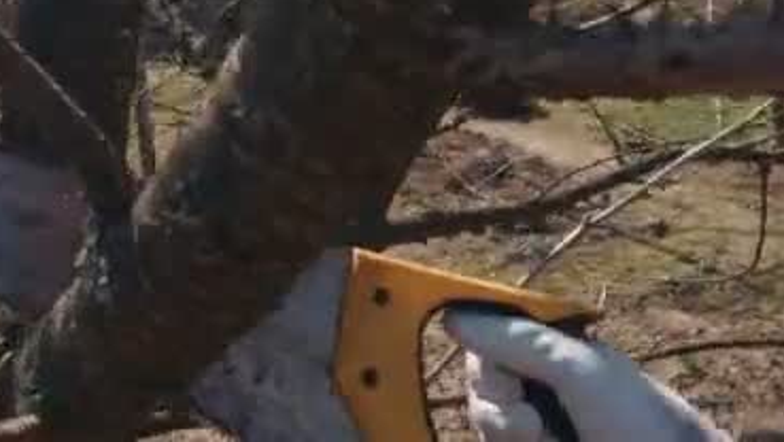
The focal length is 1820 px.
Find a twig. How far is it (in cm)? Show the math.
Pixel: (617, 207)
Opposite edges: (425, 377), (770, 100)
Size in pixels = sqrt((770 - 425)^2 + (377 - 100)^2) = 442 px
Actual size ≈ 40.4 cm
Depth = focal length * actual size / size in pixels = 1820 * 40.4 / 442 = 166.4 cm
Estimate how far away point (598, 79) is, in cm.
84.1
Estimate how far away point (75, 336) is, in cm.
109.9
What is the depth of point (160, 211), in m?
1.042
